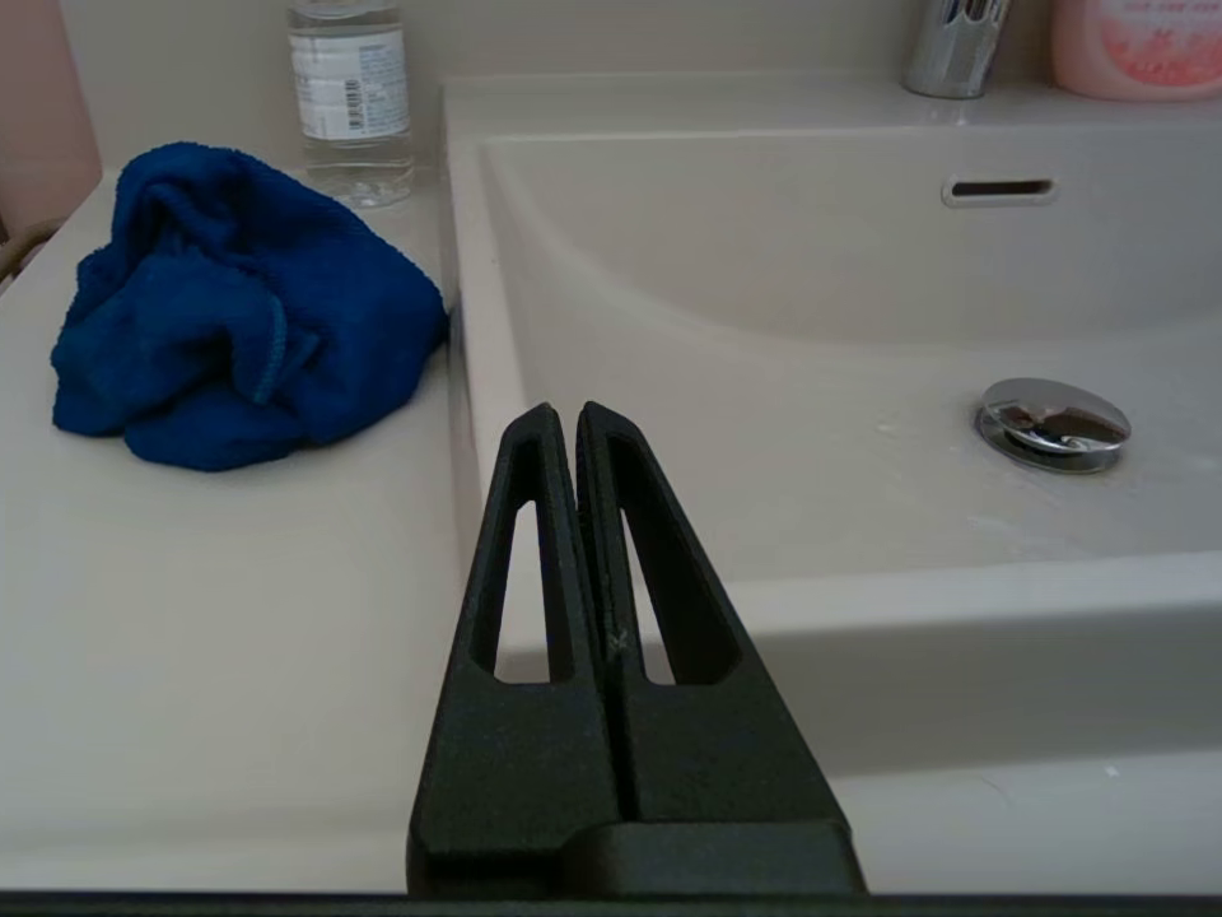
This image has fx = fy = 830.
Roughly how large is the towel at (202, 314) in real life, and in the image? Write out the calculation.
True span ≈ 13.7 cm
Endpoints: (83, 259), (400, 407)
Apparent span = √((400 - 83)² + (407 - 259)²) = 350 px
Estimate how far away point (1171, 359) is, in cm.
48.1
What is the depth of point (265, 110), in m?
0.529
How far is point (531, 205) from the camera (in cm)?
45.0
